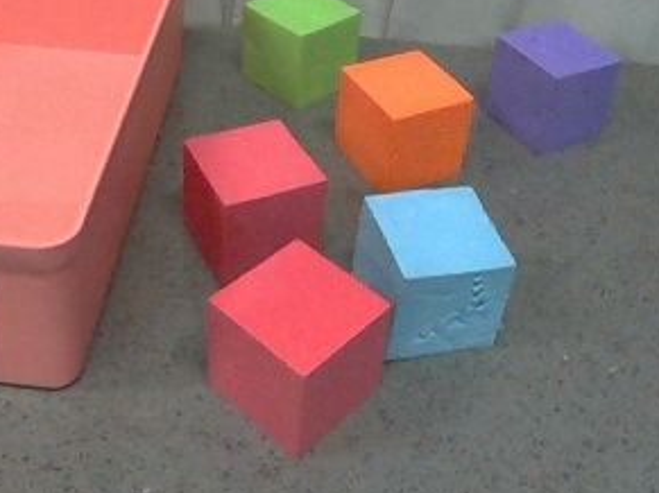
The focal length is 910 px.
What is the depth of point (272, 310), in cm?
39.8
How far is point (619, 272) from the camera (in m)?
0.52
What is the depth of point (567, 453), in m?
0.41
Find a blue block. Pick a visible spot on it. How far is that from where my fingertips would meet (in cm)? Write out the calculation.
Where the fingertips would meet: at (351, 312), depth ≈ 10.2 cm
Blue block: at (433, 254), depth ≈ 43.3 cm
Forward = object depth - fingertip depth = 43.3 - 10.2 = 33.1 cm
Right of the fingertips ≈ 6.8 cm
Down from the fingertips ≈ 4.2 cm
Total distance = √(forward² + right² + down²) = √(33.1² + 6.8² + 4.2²) = 34.1 cm
